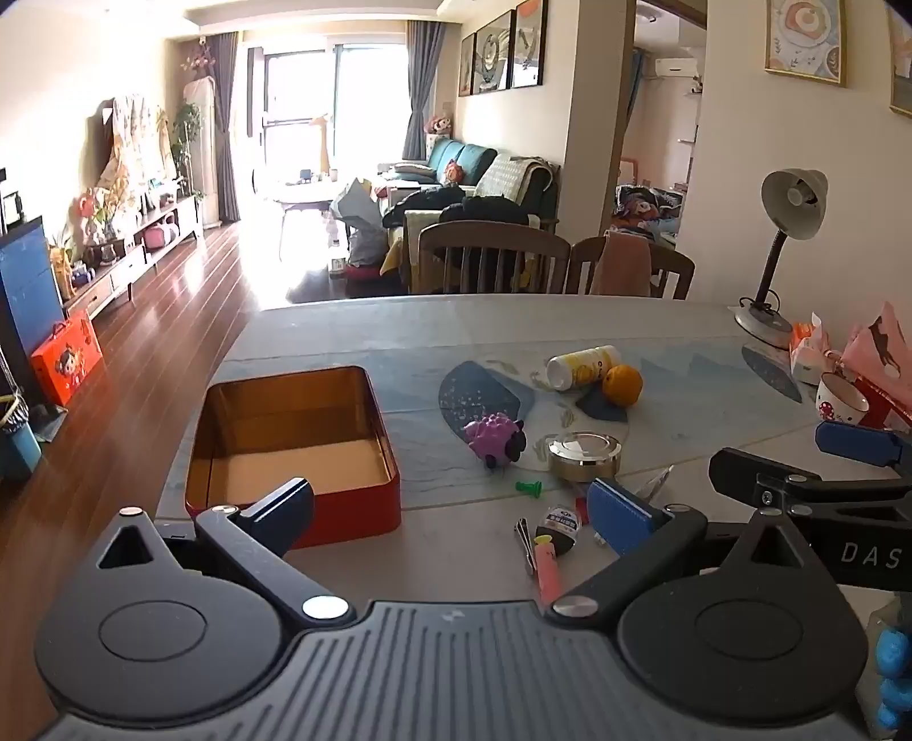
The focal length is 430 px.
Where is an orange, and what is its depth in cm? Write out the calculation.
Position in the image: (622, 387)
Endpoints: (613, 403), (632, 366)
Apparent size = √((632 − 613)² + (403 − 366)²) = 42 px
True size ≈ 5.2 cm
Distance = focal length × true size / apparent size = 430 × 5.2 / 42 = 53.2 cm
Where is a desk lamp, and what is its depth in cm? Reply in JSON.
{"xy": [793, 196], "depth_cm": 55.0}
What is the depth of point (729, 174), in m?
1.01
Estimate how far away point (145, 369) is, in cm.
178.6
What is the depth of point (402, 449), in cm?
44.4
